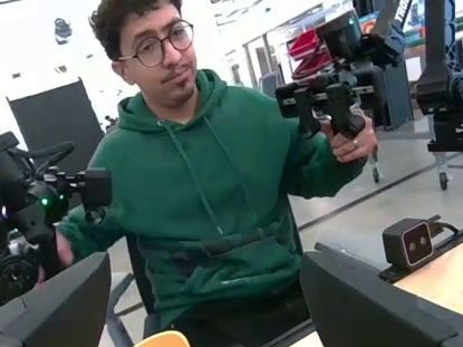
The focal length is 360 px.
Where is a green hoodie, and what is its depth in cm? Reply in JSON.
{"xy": [206, 173], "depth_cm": 61.3}
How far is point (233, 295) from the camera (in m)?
0.63
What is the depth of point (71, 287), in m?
0.08
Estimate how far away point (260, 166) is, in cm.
62.6
